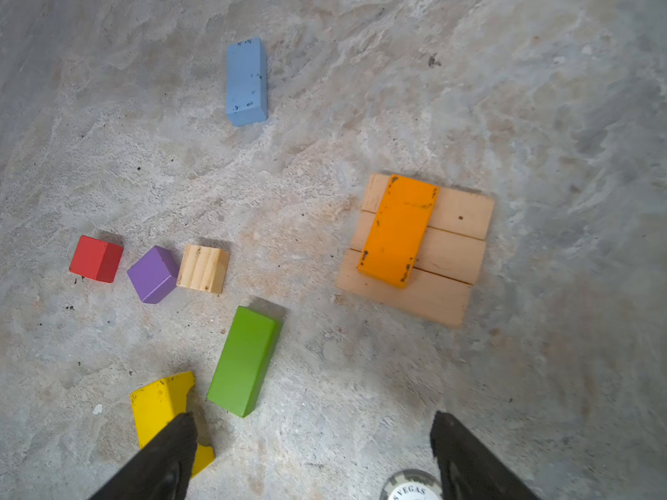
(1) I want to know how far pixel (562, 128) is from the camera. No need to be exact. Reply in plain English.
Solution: In camera coordinates, pixel (562, 128) has a depth of 194 millimetres.
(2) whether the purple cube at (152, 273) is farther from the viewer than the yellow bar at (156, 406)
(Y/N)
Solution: Y
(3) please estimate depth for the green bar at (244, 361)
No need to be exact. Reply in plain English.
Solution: In camera coordinates, the green bar at (244, 361) has a depth of 173 millimetres.
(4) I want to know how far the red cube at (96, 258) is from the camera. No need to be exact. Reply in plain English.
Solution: The camera is separated from the red cube at (96, 258) by 209 millimetres.
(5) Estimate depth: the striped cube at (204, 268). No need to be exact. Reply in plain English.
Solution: In camera coordinates, the striped cube at (204, 268) has a depth of 193 millimetres.
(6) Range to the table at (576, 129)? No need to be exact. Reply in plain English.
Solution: As far as I can tell, the table at (576, 129) is 192 millimetres from the camera.
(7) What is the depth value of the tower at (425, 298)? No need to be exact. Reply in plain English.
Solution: The depth of the tower at (425, 298) is 168 millimetres.
